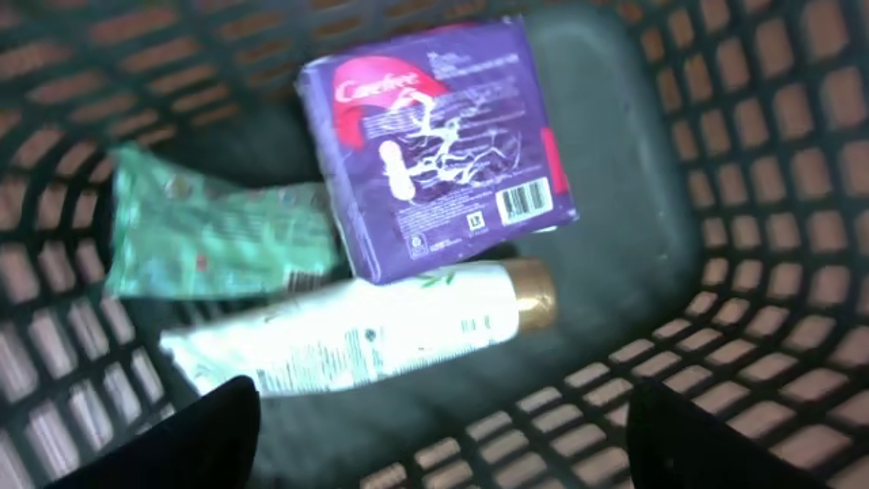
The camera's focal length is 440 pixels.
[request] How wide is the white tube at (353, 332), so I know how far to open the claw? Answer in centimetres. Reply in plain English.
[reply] The white tube at (353, 332) is roughly 5.9 cm across.
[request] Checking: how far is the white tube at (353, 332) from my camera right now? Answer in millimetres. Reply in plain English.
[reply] Along the camera's viewing axis, the white tube at (353, 332) is 245 mm out.
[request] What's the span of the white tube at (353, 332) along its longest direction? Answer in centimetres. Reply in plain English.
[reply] The maximum extent of the white tube at (353, 332) is roughly 21.2 cm.
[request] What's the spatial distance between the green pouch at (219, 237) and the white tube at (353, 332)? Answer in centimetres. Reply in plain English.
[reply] The segment joining the green pouch at (219, 237) and the white tube at (353, 332) has a length of 8.9 cm.
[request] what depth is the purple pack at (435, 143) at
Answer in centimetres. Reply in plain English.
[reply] Measured from the camera, the purple pack at (435, 143) is 22.4 cm away.
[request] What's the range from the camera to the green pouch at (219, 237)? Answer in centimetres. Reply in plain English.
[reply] The camera is separated from the green pouch at (219, 237) by 23.7 cm.
